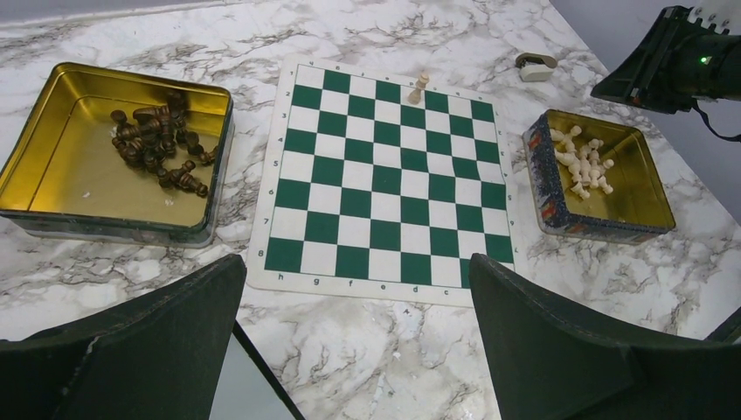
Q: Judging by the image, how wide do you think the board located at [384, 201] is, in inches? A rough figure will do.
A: 13 in
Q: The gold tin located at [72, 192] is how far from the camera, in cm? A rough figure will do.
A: 38 cm
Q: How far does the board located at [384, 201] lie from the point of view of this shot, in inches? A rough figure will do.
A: 18 in
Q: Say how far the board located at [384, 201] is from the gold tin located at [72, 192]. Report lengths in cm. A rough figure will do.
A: 33 cm
